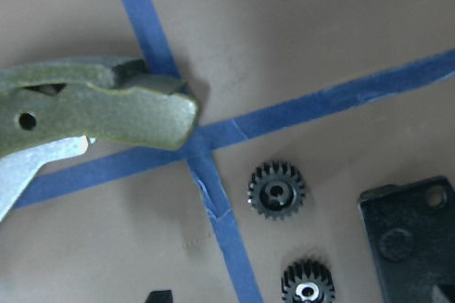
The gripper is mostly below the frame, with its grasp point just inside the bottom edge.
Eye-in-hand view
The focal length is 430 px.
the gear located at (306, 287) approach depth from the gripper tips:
16 millimeters
